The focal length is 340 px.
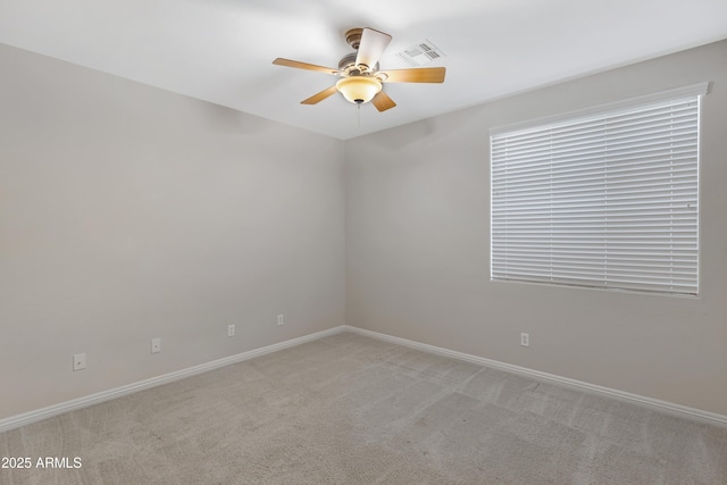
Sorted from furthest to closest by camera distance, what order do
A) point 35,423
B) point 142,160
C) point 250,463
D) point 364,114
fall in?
point 364,114 > point 142,160 > point 35,423 > point 250,463

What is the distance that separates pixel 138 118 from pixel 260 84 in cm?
107

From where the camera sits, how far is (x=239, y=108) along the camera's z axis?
11.5ft

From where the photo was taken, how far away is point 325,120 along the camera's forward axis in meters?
3.91

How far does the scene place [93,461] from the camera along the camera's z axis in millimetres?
2004

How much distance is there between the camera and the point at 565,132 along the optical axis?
9.71 ft

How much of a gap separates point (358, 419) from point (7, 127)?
3152mm

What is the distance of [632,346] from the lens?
8.71ft

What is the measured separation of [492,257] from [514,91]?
156cm

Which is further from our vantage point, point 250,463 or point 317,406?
point 317,406

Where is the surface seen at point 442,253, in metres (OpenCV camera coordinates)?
(0.86, 0.12, 3.75)

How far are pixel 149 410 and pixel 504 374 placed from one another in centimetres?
302

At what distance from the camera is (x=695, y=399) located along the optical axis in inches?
95.6

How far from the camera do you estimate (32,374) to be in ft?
7.97

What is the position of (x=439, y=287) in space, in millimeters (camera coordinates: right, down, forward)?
(832, 501, 3779)

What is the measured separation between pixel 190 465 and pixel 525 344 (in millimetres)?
2794

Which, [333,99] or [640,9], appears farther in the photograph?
[333,99]

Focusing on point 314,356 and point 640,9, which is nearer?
point 640,9

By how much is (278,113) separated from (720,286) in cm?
396

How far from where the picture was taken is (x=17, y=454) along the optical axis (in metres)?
2.06

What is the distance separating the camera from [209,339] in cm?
338

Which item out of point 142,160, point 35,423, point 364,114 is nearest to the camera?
point 35,423

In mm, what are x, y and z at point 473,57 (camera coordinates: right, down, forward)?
(811, -1369, 2537)
